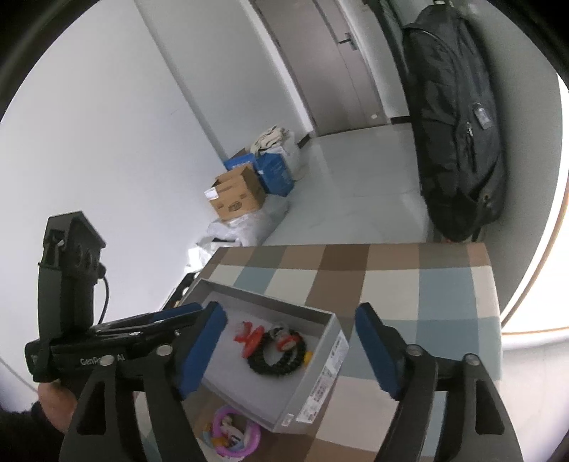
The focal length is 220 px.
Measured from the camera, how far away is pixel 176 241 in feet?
3.504

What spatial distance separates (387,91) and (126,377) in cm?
248.8

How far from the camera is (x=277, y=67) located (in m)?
1.791

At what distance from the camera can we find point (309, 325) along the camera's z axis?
191 millimetres

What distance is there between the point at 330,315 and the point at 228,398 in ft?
0.495

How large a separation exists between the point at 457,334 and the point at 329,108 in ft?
8.223

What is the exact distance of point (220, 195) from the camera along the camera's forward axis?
3.685 feet

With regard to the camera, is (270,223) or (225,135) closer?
(270,223)

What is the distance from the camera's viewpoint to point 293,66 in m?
1.785

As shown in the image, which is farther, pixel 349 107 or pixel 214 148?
pixel 349 107

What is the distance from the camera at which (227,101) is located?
131.2 cm

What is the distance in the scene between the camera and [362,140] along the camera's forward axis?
1.771 metres

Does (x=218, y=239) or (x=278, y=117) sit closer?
(x=218, y=239)

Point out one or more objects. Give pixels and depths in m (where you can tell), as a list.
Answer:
- grey shallow box (320, 377): 0.144 m
- black beaded bracelet (277, 359)

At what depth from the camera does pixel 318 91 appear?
1.934m

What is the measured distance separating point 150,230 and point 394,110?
2366 millimetres

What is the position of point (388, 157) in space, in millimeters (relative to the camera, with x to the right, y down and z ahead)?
(699, -646, 1366)

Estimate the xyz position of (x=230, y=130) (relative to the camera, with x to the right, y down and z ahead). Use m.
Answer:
(-0.428, -0.845, 1.380)
